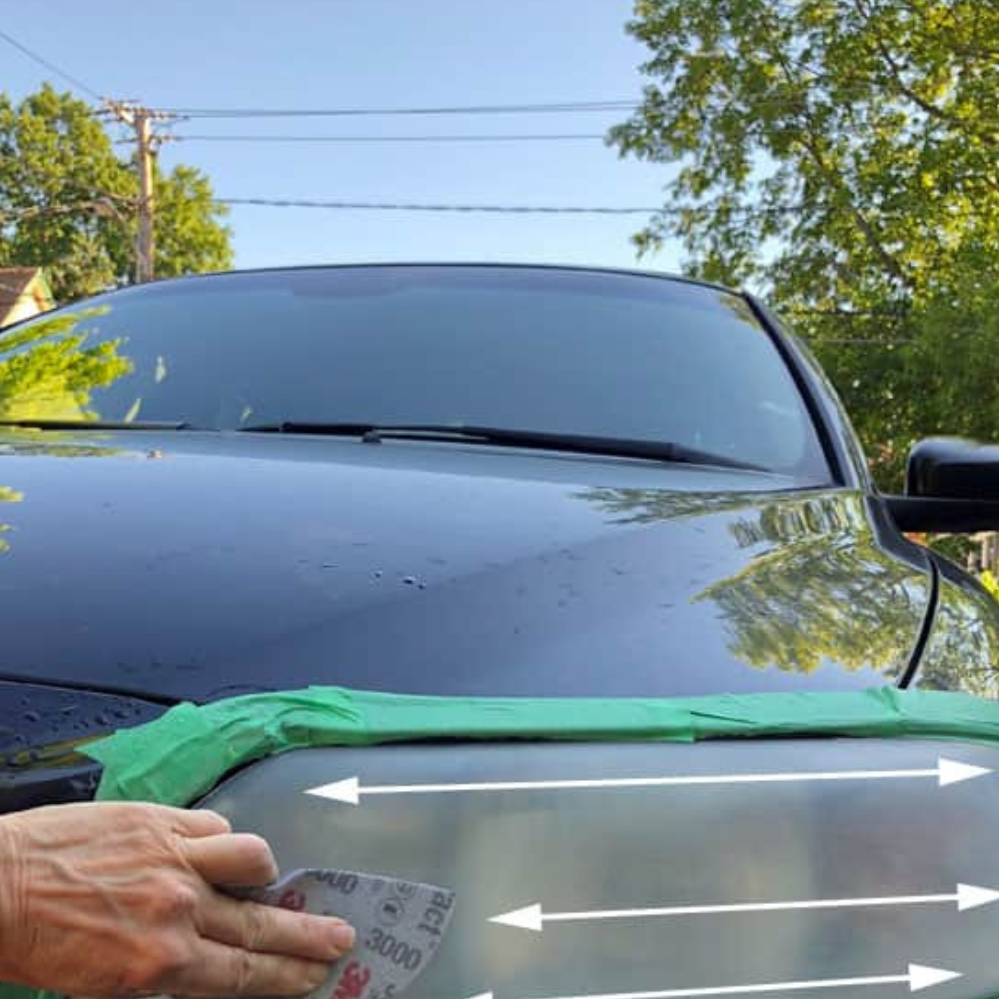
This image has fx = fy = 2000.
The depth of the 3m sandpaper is 99 centimetres.
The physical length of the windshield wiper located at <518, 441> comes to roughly 46 centimetres.
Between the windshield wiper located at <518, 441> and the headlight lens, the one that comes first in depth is the headlight lens.
